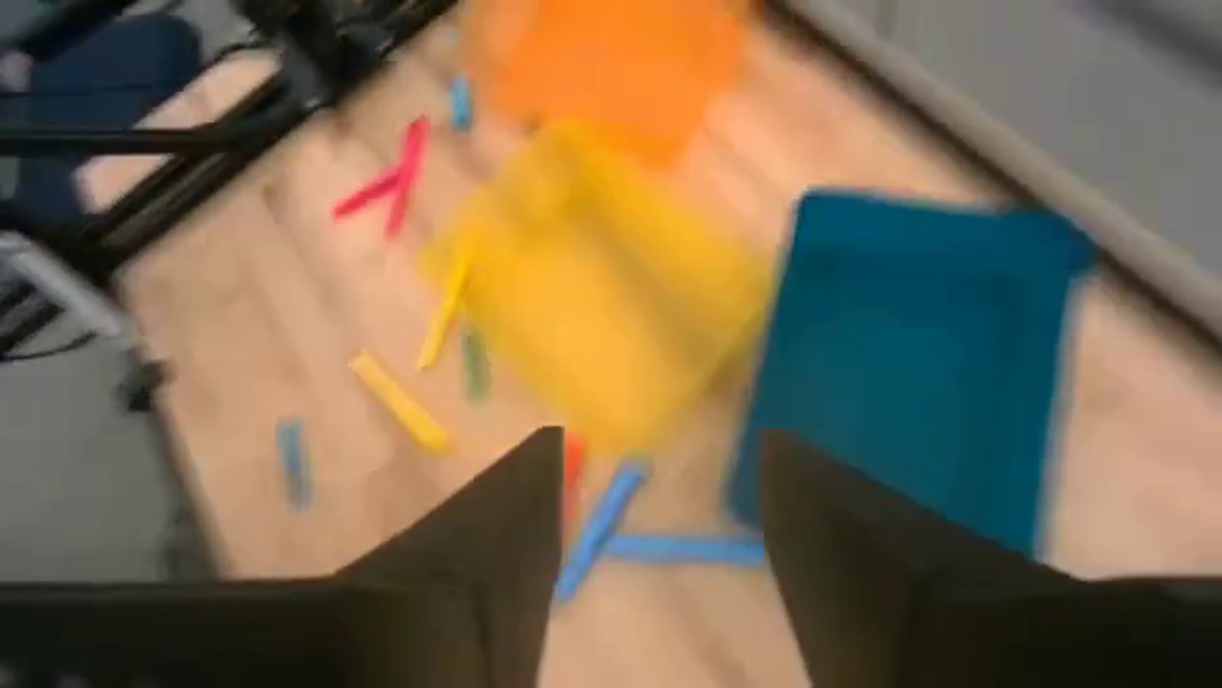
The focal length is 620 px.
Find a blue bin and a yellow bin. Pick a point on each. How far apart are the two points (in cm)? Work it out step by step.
Blue bin: at (905, 375), depth ≈ 46.8 cm
Yellow bin: at (617, 295), depth ≈ 54.5 cm
Difference in the image plane ≈ 22.8 cm
Depth difference = 54.5 − 46.8 = 7.7 cm
Straight-line distance = √(difference in the image plane² + depth difference²) = √(22.8² + 7.7²) = 24.1 cm
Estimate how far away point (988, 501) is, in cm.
42.9
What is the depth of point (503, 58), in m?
0.665
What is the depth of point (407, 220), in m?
0.632
